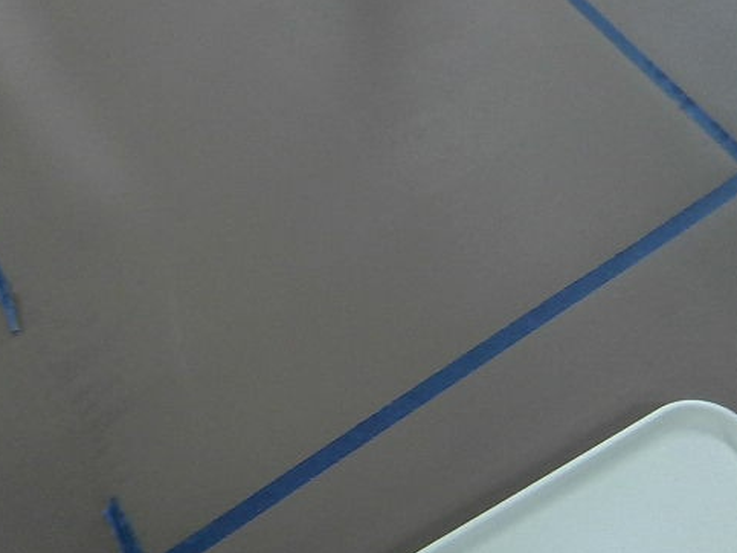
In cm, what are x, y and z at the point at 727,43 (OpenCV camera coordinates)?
(22.4, -14.6, 44.5)

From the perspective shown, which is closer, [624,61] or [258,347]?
[258,347]

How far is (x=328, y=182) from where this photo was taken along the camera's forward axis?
1.355ft

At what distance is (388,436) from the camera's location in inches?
14.29

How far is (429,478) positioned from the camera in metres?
0.356

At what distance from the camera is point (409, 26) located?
451 mm

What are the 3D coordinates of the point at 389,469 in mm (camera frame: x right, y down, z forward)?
(10, 96, 357)

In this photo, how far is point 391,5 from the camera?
1.502 feet

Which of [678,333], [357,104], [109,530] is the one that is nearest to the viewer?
[109,530]

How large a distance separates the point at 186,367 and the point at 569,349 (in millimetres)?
202

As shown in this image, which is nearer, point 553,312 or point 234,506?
point 234,506

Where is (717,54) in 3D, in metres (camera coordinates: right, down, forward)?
(0.217, -0.138, 0.442)

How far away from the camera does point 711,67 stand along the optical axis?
0.439 m

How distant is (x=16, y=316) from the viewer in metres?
0.385

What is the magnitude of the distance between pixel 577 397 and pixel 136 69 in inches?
12.88

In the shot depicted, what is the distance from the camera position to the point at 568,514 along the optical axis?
348mm

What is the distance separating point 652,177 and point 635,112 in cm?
4.5

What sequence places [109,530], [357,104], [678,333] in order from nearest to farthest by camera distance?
[109,530] < [678,333] < [357,104]

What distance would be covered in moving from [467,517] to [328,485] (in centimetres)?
6.9

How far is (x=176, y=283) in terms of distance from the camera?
392 mm

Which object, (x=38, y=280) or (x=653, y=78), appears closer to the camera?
(x=38, y=280)

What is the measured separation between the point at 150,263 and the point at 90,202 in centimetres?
5.5

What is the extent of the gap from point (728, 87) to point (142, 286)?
367 millimetres
